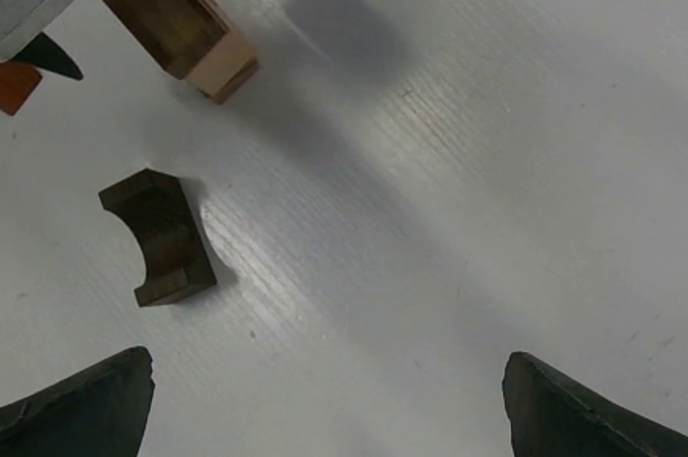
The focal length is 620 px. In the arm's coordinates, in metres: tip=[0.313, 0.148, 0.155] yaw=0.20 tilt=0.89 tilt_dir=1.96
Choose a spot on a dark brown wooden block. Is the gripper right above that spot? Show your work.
Dark brown wooden block: at (149, 204)
Spot straight below the gripper: (410, 325)
Error right in the picture ≈ -0.124 m
Error up in the picture ≈ 0.058 m
Picture right, in the arm's axes = (cos(yaw), sin(yaw)) = (cos(0.20), sin(0.20)) = (0.980, 0.199)
Picture up, in the arm's axes = (-sin(yaw), cos(yaw)) = (-0.199, 0.980)
Move = error right × picture right + error up × picture up = -0.124 × (0.980, 0.199) + 0.058 × (-0.199, 0.980) = (-0.133, 0.032) m
New position = tip + move = (0.313, 0.148) + (-0.133, 0.032) = (0.180, 0.180) m
Distance to move = √((-0.133)² + 0.032²) = 0.137 m
Lined up (within 0.02 m)? 0.137 ≥ 0.02, so no
